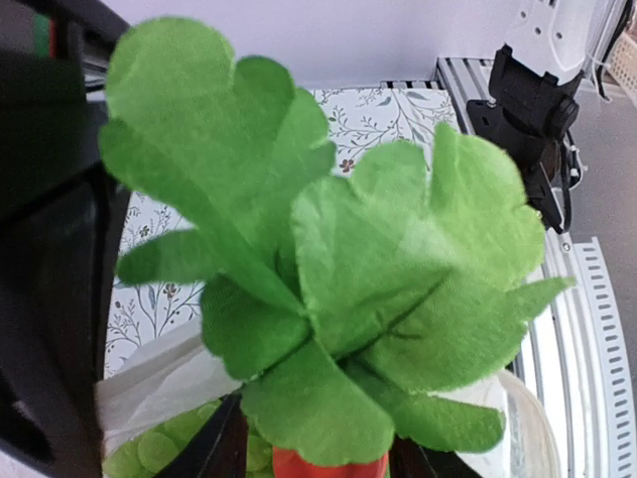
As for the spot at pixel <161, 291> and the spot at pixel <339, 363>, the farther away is the spot at pixel <161, 291>.
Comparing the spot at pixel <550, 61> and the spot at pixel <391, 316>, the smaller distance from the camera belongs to the spot at pixel <391, 316>.
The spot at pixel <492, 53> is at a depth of eighteen inches.
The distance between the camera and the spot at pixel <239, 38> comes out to seventeen inches.
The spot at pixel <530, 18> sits eight inches from the camera.
